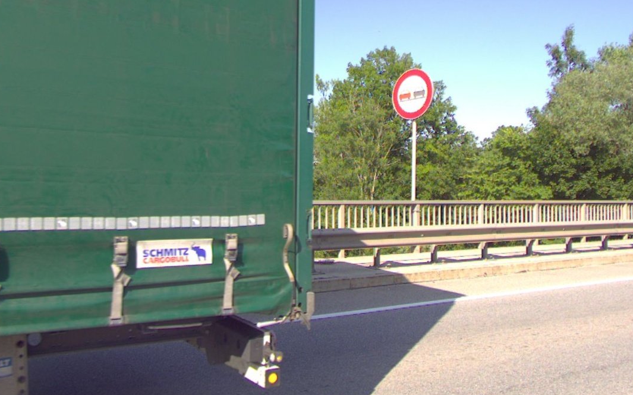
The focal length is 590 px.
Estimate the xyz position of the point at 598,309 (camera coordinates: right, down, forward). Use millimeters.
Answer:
(3275, 1265, 7416)

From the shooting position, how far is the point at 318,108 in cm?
325

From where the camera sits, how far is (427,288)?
8472mm

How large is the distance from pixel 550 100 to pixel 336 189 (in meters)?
44.3

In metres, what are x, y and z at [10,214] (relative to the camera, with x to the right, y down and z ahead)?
(-1.23, 0.07, 2.23)

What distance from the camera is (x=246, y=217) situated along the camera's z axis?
3.00 meters

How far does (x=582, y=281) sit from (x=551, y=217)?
8.28ft

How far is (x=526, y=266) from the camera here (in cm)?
1105

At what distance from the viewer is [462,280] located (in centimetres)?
917

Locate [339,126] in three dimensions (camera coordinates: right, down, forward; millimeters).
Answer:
(120, -385, 3327)

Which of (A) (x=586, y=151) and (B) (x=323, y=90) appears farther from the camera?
(A) (x=586, y=151)

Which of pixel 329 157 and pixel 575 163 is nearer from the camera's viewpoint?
pixel 329 157

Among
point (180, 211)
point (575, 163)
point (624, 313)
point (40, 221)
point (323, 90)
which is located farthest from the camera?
point (575, 163)

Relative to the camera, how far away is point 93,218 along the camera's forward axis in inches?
96.8

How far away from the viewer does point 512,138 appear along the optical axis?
44.7 meters

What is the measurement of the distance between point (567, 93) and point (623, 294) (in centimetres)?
3755

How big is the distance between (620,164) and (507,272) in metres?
35.5

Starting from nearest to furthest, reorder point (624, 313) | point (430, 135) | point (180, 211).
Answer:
1. point (180, 211)
2. point (624, 313)
3. point (430, 135)

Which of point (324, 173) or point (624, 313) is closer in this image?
point (324, 173)

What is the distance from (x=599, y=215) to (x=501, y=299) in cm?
622

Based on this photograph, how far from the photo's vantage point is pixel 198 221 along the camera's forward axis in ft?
9.26

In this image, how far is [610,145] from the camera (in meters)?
43.8

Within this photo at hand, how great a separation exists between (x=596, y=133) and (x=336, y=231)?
137 feet
